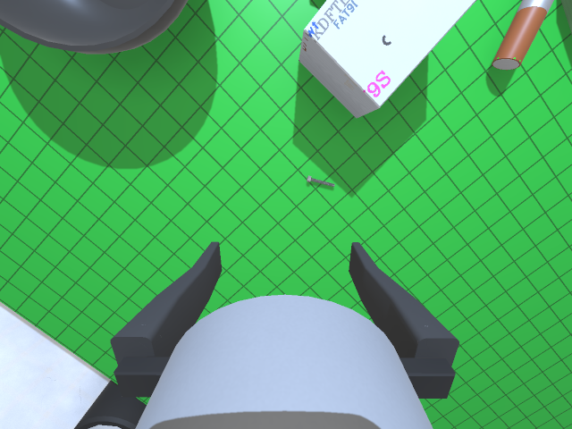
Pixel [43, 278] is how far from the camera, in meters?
That's 0.244 metres.
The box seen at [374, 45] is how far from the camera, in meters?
That's 0.149 metres.
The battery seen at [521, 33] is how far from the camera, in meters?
That's 0.180 metres.
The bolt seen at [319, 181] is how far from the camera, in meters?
That's 0.219 metres.
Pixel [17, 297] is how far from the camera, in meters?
That's 0.249 metres.
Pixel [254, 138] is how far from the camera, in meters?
That's 0.212 metres.
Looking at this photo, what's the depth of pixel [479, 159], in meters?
I'd say 0.218 metres.
